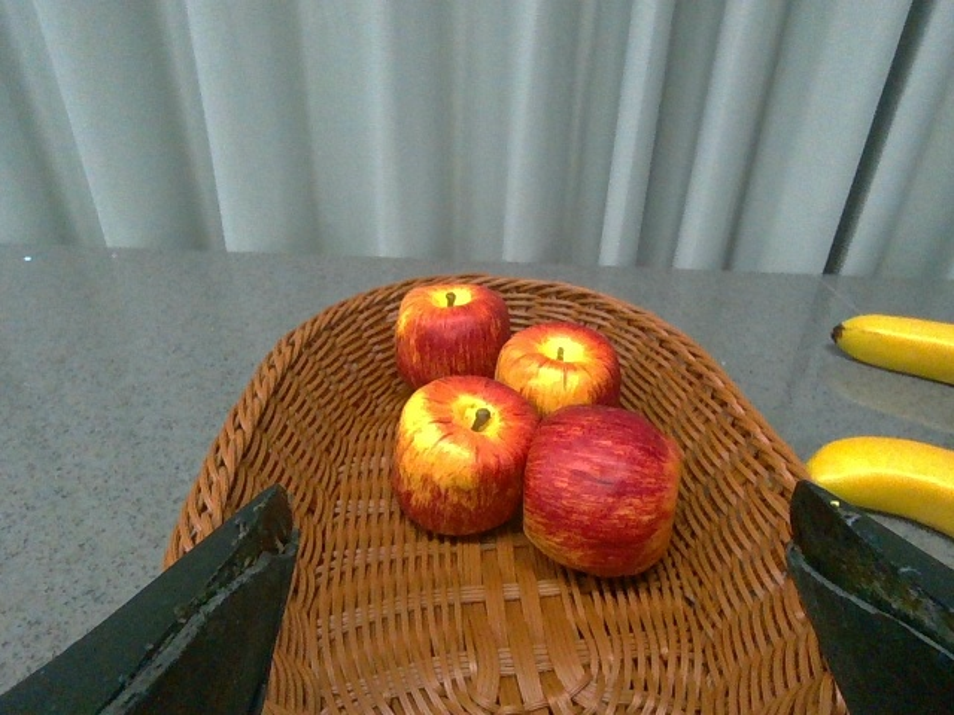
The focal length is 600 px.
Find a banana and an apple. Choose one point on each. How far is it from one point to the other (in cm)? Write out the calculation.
Banana: at (899, 343), depth ≈ 43.4 cm
Apple: at (604, 472), depth ≈ 22.4 cm
Offset across the image ≈ 26.9 cm
Depth offset = 43.4 - 22.4 = 21.0 cm
Total distance = sqrt(offset across the image^2 + depth offset^2) = sqrt(26.9^2 + 21.0^2) = 34.1 cm
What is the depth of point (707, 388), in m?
0.303
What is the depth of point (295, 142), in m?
0.609
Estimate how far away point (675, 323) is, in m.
0.514
